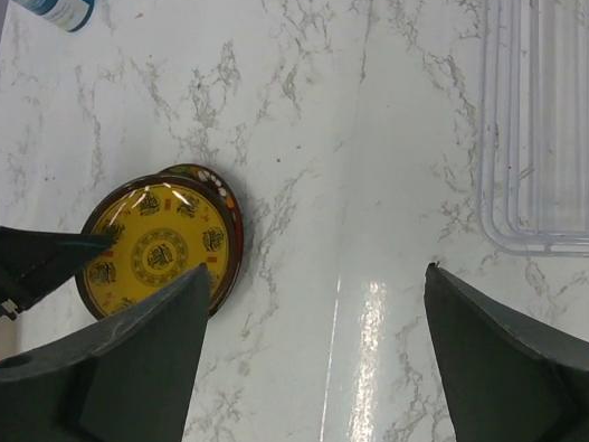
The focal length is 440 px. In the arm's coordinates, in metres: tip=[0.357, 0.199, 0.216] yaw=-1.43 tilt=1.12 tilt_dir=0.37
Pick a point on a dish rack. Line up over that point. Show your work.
Dish rack: pixel (581, 115)
Where the gripper would land: (435, 293)
Offset right in the image ≈ 0.109 m
Offset up in the image ≈ 0.119 m
Image right, in the arm's axes = (cos(yaw), sin(yaw)) = (cos(-1.43), sin(-1.43)) = (0.140, -0.990)
Image up, in the arm's axes = (-sin(yaw), cos(yaw)) = (0.990, 0.140)
Move = offset right × image right + offset up × image up = 0.109 × (0.140, -0.990) + 0.119 × (0.990, 0.140) = (0.133, -0.091) m
Target = tip + move = (0.357, 0.199) + (0.133, -0.091) = (0.490, 0.108) m
Distance to move = √(0.133² + (-0.091)²) = 0.161 m
Lined up to begin with (within 0.02 m)? 0.161 ≥ 0.02, so no
